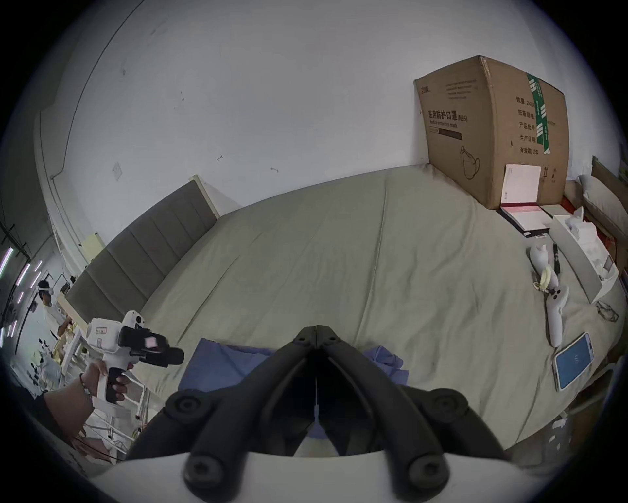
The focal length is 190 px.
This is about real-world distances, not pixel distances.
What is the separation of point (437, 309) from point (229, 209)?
139.7 centimetres

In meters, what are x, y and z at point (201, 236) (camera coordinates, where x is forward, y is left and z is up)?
(1.109, 0.762, 0.100)

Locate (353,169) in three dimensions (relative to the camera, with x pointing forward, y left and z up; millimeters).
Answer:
(1000, -230, 479)

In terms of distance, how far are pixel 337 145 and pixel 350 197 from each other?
408 mm

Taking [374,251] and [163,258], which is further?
[163,258]

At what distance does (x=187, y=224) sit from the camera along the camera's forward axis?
1.01m

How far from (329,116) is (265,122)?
0.37m

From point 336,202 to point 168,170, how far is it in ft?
4.63

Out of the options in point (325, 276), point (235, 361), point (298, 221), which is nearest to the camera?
point (235, 361)

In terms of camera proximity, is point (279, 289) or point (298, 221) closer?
point (279, 289)

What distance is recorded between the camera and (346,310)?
351mm

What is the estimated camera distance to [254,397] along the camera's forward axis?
0.05 meters

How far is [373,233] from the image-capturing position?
0.52 m

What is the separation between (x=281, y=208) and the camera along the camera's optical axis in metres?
0.92

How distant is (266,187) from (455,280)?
113.9 centimetres

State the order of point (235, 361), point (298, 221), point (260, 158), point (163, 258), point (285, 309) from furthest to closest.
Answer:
1. point (260, 158)
2. point (163, 258)
3. point (298, 221)
4. point (285, 309)
5. point (235, 361)

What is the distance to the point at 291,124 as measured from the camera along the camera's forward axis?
87.9cm

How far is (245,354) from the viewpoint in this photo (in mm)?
323

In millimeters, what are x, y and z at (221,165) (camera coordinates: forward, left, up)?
(1076, 630, 585)

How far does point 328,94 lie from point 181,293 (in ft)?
3.83

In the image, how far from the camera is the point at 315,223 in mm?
669

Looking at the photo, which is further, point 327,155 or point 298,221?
point 327,155

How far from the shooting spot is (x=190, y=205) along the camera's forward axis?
105.1 centimetres
